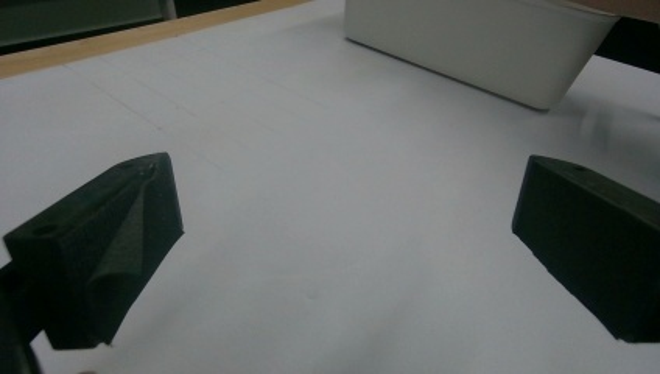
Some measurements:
[request] At what distance from the camera does the surface at (265, 293) appear?
[reply] Approximately 205 millimetres
[request] What's the range from the camera to the white box at (484, 41)?
[reply] Approximately 390 millimetres
[request] How far is the surface at (447, 52) from where the picture was taken?
[reply] Approximately 420 millimetres
[request] Looking at this photo, what's the depth of the surface at (326, 354)?
[reply] Approximately 183 millimetres
[request] I want to know how far the surface at (298, 86) is from the camera.
[reply] Approximately 383 millimetres
